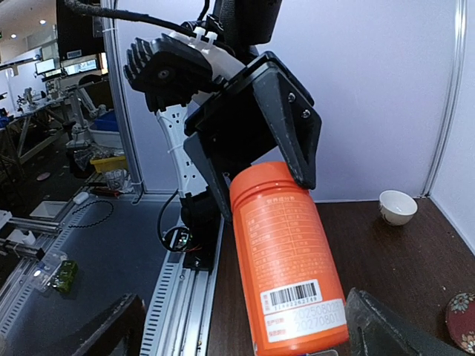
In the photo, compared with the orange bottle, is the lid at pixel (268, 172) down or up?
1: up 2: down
1
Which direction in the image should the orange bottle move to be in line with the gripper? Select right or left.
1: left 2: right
1
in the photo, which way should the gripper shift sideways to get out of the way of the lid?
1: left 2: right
1
